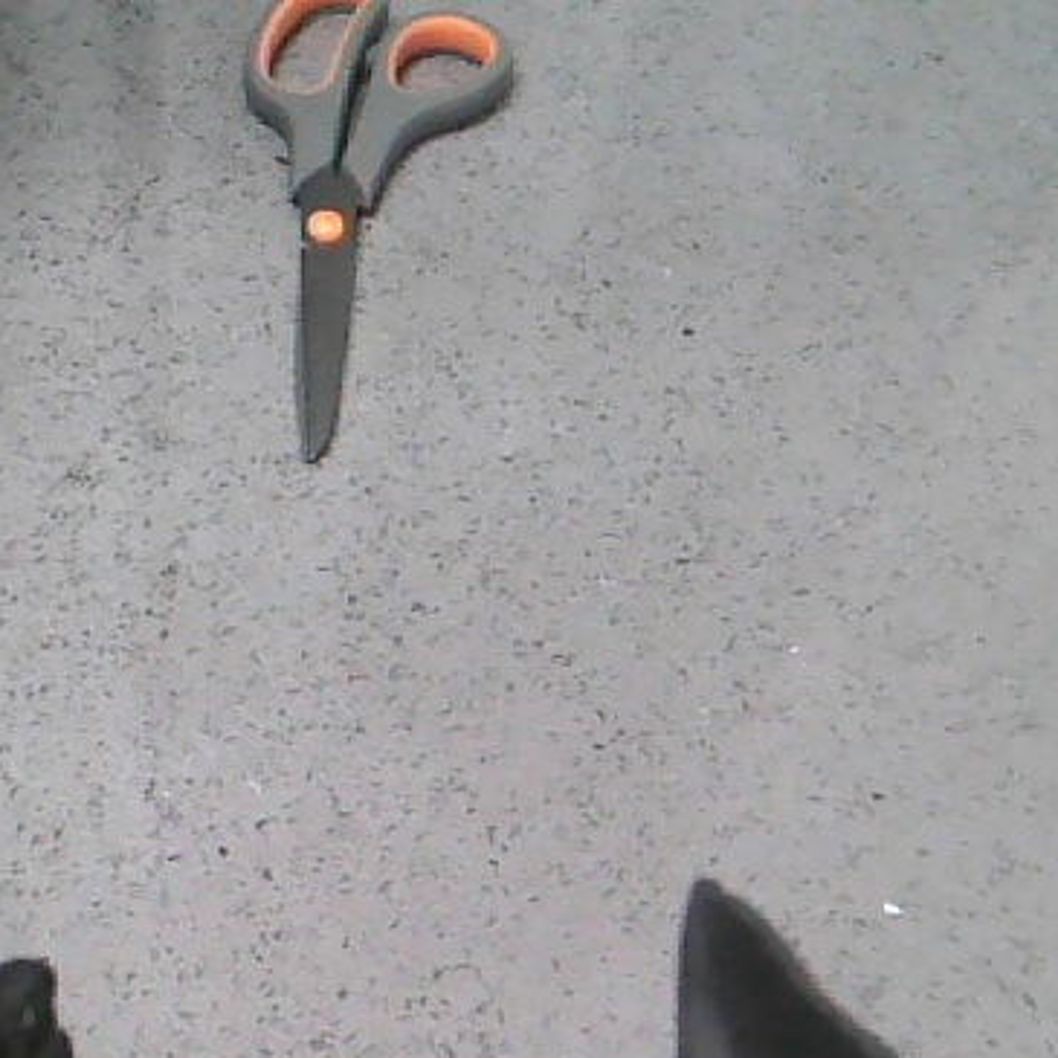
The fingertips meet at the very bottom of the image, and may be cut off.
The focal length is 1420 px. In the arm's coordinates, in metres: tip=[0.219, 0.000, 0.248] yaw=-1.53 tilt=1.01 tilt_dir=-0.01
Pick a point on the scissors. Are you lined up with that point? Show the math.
Scissors: pixel (340, 175)
Spot straight below the gripper: below the image
Gap right in the image ≈ 0.002 m
Gap up in the image ≈ 0.303 m
Image right, in the arm's axes = (cos(yaw), sin(yaw)) = (cos(-1.53), sin(-1.53)) = (0.041, -0.999)
Image up, in the arm's axes = (-sin(yaw), cos(yaw)) = (0.999, 0.041)
Move = gap right * image right + gap up * image up = 0.002 * (0.041, -0.999) + 0.303 * (0.999, 0.041) = (0.303, 0.010) m
New position = tip + move = (0.219, 0.000) + (0.303, 0.010) = (0.522, 0.010) m
Distance to move = sqrt(0.303^2 + 0.010^2) = 0.303 m
Lined up (within 0.02 m)? 0.303 >= 0.02, so no
